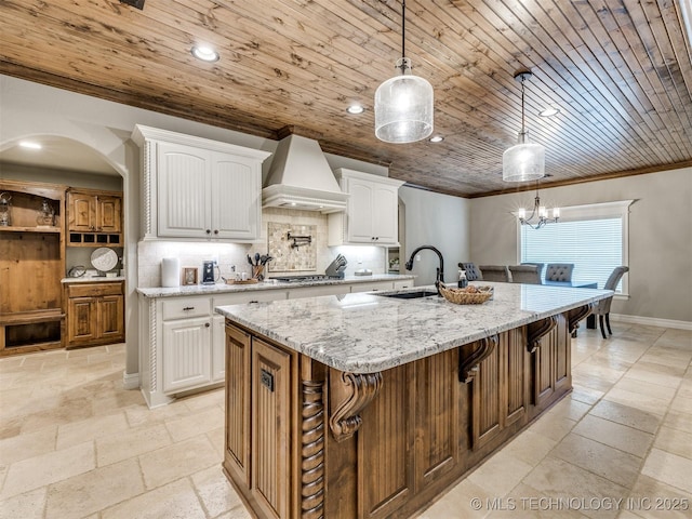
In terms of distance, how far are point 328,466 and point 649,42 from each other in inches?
133

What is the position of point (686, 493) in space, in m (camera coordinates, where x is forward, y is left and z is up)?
(1.81, -1.84, -1.27)

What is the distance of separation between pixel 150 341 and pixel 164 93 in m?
2.21

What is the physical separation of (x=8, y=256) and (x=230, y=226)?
357 cm

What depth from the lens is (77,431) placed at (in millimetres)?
2430

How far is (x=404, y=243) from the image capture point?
6.98m

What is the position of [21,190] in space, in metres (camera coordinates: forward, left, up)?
(4.38, 4.27, 0.90)

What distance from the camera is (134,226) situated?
321 cm

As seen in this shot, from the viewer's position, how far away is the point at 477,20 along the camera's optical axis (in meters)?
2.11

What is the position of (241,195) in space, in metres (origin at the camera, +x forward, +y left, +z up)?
(3.58, 1.12, 0.69)

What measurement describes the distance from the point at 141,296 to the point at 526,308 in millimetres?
3208

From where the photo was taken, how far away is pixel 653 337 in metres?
4.96

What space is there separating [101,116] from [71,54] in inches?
25.9

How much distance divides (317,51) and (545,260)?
662 cm

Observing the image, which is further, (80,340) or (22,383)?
(80,340)

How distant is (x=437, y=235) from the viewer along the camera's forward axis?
7.64 metres

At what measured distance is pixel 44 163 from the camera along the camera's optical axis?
4660 millimetres

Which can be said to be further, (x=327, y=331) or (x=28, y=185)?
(x=28, y=185)

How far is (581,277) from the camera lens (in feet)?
21.7

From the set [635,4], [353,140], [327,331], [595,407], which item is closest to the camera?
[327,331]

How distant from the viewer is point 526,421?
2461mm

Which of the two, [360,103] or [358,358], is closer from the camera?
[358,358]

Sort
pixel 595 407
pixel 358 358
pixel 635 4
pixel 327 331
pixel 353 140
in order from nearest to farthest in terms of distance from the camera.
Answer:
pixel 358 358 → pixel 327 331 → pixel 635 4 → pixel 595 407 → pixel 353 140
